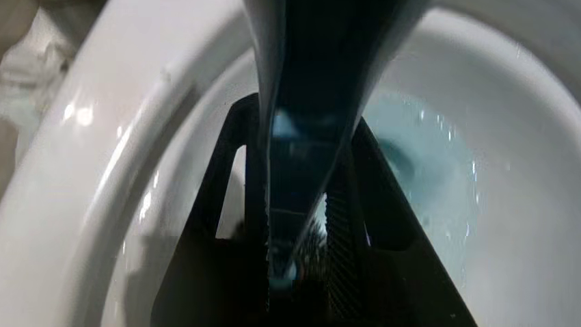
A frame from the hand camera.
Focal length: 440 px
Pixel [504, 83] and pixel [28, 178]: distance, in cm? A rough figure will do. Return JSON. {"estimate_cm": 28}
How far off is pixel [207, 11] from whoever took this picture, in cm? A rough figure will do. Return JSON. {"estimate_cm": 20}
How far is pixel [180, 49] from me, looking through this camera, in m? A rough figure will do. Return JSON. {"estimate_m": 0.19}
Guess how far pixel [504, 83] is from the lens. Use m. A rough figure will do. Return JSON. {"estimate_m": 0.29}
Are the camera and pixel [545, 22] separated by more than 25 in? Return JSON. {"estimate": false}
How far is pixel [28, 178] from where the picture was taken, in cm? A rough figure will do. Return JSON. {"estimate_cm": 18}
